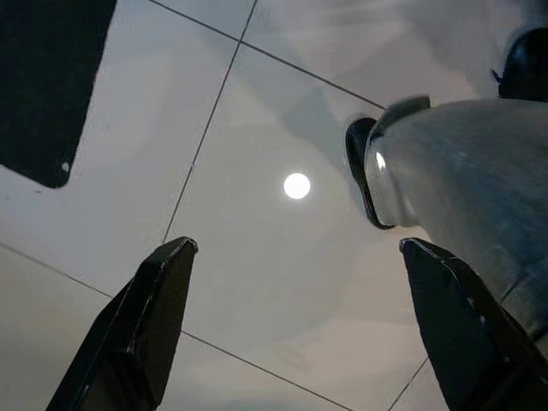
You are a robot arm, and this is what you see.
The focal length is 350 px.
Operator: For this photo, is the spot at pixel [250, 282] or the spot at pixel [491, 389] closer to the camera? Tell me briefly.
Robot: The spot at pixel [491, 389], I think.
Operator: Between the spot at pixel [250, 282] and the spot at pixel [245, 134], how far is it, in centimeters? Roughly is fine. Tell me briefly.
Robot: About 30 centimeters.
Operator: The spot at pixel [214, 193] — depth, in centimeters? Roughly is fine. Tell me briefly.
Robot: About 68 centimeters.
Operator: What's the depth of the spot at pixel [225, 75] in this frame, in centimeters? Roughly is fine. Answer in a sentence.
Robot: I'd say 62 centimeters.
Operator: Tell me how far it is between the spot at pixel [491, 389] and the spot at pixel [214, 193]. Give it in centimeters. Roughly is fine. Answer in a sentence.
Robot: They're about 63 centimeters apart.
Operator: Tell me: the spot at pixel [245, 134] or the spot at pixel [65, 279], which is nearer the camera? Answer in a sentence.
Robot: The spot at pixel [245, 134] is nearer.
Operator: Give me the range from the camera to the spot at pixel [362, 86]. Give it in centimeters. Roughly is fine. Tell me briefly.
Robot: Roughly 59 centimeters from the viewpoint.
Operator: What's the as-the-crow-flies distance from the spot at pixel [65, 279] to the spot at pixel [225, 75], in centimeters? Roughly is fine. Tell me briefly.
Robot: 59 centimeters or so.
